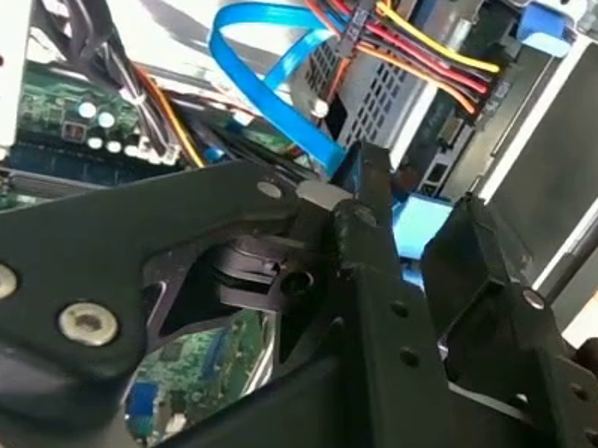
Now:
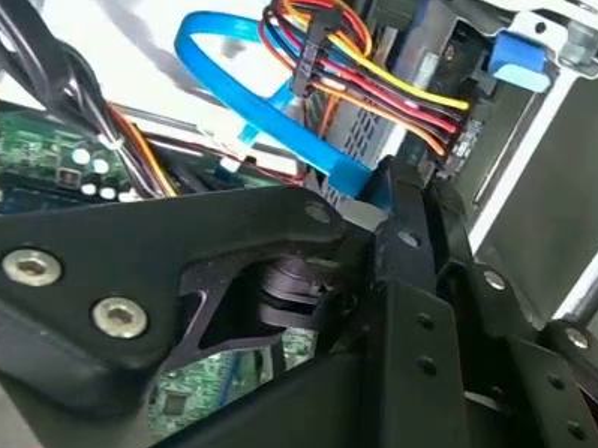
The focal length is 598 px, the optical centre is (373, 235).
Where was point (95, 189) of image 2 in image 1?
[101, 142]
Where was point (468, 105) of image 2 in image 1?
[498, 68]
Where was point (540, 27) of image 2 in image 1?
out of view
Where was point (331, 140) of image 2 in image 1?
[346, 97]
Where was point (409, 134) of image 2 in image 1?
[441, 92]
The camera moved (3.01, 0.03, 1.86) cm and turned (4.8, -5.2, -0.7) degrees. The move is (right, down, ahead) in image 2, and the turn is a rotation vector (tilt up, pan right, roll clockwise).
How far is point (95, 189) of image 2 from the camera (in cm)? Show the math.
Match in image 1: (101, 142)
Lens distortion: small
Corrected for the turn = (101, 142) rotated by (-4.8, 5.2, 0.7) degrees = (167, 192)
Shift in x = 167 - 95 = 72 px
Pixels from centre = 167 - 373 = -206 px
Depth = (focal length * move right - pixels from centre * move ahead) / shift = (598 * 3.01 - (-206) * 1.86) / 72 = (1799.98 - (-383.16)) / 72 = 2183.14 / 72 = 30.3 cm
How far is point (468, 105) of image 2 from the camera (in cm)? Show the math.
Match in image 1: (498, 68)
Lens distortion: small
Corrected for the turn = (498, 68) rotated by (-4.8, 5.2, 0.7) degrees = (555, 120)
Shift in x = 555 - 468 = 87 px
Pixels from centre = 555 - 373 = 182 px
Depth = (focal length * move right - pixels from centre * move ahead) / shift = (598 * 3.01 - 182 * 1.86) / 87 = (1799.98 - 338.52) / 87 = 1461.46 / 87 = 16.8 cm
